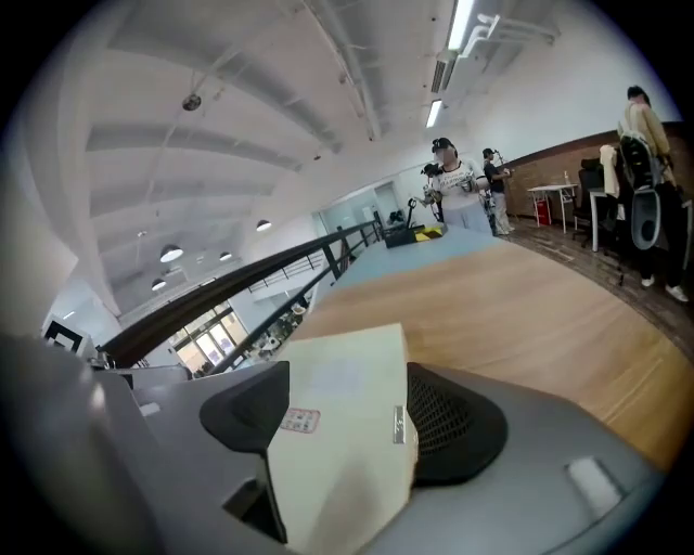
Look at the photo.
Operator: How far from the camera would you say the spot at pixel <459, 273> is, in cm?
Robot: 41.8 centimetres
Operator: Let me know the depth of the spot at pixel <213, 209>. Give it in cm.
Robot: 405.3 centimetres
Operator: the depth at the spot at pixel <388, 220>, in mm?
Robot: 6237 millimetres
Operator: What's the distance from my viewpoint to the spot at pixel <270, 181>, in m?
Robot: 4.623 metres
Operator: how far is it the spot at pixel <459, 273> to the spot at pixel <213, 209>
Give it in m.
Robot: 6.216 metres
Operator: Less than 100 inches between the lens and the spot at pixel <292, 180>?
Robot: no
